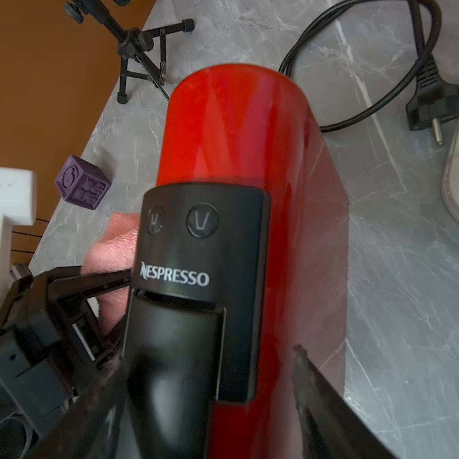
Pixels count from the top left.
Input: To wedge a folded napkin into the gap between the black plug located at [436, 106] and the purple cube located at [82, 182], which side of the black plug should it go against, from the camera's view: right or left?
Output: Left.
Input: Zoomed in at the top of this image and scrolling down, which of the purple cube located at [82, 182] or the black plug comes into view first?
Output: The black plug.
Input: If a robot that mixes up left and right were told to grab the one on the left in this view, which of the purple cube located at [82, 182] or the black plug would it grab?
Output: The black plug.
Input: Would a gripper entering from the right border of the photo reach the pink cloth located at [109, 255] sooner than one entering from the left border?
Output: No.
